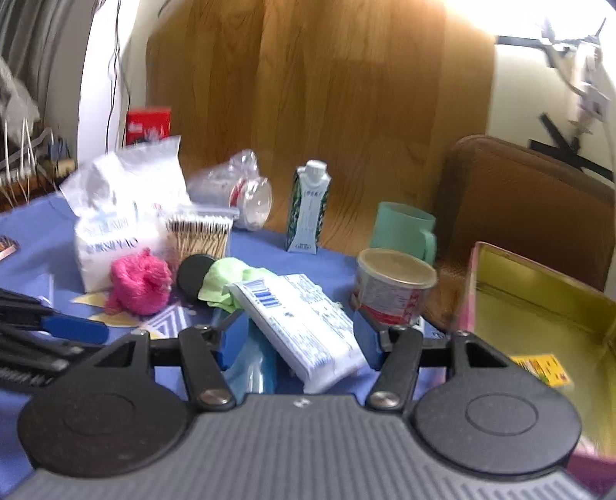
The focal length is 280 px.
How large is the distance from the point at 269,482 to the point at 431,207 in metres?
0.456

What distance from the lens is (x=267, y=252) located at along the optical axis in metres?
0.404

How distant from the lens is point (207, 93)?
530 mm

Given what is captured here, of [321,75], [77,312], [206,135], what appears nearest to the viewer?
[77,312]

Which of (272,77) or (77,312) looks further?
(272,77)

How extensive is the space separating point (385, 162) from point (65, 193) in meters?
0.441

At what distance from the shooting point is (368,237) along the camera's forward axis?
468mm

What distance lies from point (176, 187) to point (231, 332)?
26.6 cm

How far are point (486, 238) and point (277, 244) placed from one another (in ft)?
1.058

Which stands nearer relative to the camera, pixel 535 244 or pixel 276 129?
pixel 535 244

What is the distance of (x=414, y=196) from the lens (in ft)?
1.417

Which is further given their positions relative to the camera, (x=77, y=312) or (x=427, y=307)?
(x=427, y=307)

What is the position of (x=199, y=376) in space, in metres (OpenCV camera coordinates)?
(-0.026, 0.034, 0.065)

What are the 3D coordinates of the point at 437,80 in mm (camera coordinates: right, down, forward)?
(212, -254, 352)

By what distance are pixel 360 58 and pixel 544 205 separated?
37.2 cm

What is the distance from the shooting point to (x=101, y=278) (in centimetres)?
23.9

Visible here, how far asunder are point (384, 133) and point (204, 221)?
0.311 m

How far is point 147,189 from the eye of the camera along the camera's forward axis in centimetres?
29.0

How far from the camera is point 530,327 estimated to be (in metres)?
0.272

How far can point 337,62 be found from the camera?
40.8cm

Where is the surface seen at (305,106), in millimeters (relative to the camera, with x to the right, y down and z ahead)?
(10, -242, 459)

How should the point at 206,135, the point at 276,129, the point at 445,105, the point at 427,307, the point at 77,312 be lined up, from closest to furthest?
the point at 77,312 < the point at 427,307 < the point at 445,105 < the point at 276,129 < the point at 206,135

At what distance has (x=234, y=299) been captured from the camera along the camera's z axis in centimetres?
20.5
